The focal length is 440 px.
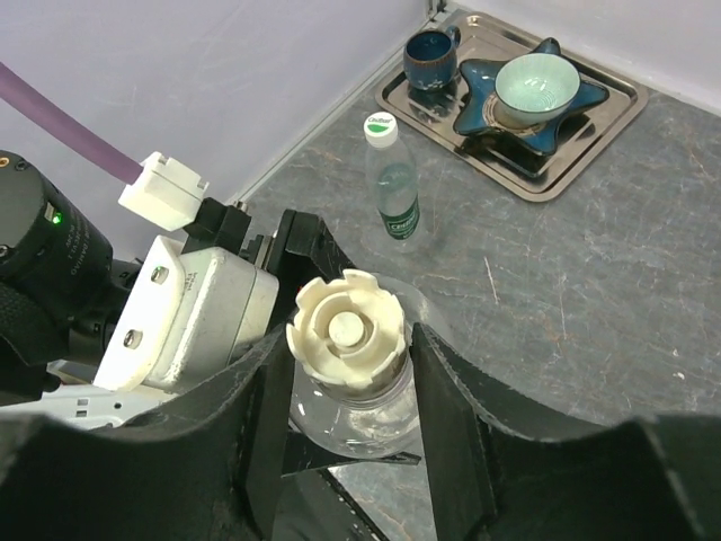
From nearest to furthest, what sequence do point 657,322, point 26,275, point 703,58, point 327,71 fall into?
1. point 26,275
2. point 657,322
3. point 703,58
4. point 327,71

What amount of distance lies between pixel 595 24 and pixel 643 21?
0.228 feet

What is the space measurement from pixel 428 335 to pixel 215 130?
0.64m

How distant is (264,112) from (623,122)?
54.4 cm

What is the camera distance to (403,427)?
14.9 centimetres

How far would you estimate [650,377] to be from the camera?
0.49 meters

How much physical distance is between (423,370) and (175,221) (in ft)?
0.28

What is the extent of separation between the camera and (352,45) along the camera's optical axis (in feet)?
2.52

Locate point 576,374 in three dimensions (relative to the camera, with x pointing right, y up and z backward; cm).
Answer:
(25.2, -12.0, -50.7)

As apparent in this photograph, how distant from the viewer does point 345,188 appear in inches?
26.92

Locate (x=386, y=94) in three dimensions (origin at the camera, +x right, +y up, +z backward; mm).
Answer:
(48, 302, -747)

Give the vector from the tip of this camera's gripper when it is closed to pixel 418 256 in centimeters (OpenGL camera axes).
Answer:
(8.5, 4.2, -46.1)

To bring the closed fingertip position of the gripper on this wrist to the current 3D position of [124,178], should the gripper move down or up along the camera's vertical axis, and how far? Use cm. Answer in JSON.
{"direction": "up", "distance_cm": 4.7}

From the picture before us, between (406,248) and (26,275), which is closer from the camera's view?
(26,275)

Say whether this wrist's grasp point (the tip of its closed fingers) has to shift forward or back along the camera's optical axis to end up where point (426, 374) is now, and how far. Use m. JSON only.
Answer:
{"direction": "back", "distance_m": 0.032}

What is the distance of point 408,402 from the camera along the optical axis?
14.7 centimetres

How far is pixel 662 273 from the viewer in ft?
1.75

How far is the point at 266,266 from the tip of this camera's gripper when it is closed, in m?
0.06

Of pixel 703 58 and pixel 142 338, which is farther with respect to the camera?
pixel 703 58

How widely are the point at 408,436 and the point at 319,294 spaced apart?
0.06 m

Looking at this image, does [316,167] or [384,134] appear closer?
[384,134]

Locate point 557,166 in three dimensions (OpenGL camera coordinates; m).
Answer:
(0.280, 0.148, -0.618)

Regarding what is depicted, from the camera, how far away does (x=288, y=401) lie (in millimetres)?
132

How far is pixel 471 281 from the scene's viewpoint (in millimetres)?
580

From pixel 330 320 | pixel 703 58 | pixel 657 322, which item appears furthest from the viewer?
pixel 703 58

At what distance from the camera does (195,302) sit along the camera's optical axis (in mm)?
121

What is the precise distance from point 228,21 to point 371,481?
613 mm
